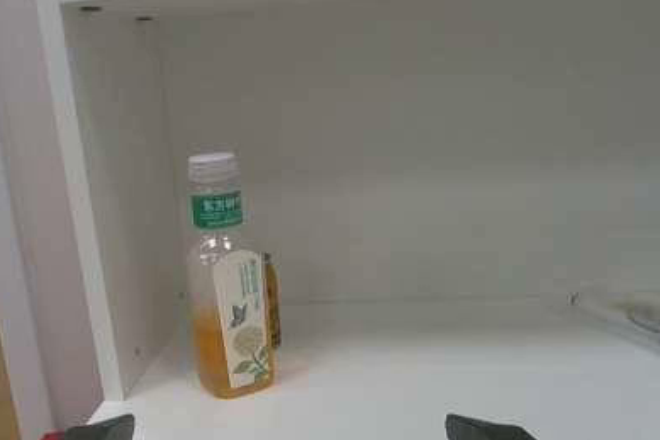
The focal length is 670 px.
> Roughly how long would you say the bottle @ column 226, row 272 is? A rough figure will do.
20 cm
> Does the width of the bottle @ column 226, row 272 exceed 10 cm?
Nope
